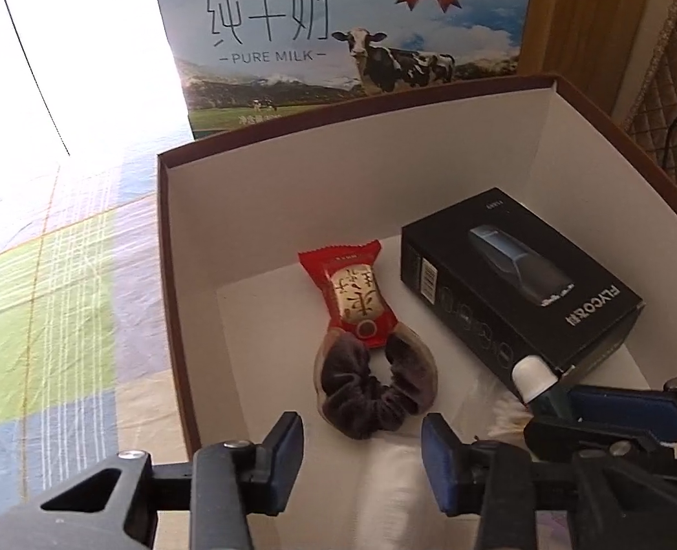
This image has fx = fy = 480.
* **lens-to-point (491,357) distance (millimetres):** 245
* **lens-to-point (99,364) distance (millimetres):** 288
* **lens-to-point (41,15) distance (millimetres):** 1048
* **lens-to-point (76,106) distance (millimetres):** 1309
* **lens-to-point (501,240) distance (millimetres):** 262
* **lens-to-point (53,19) distance (millimetres):** 1079
* **point (57,408) depth (millimetres):** 270
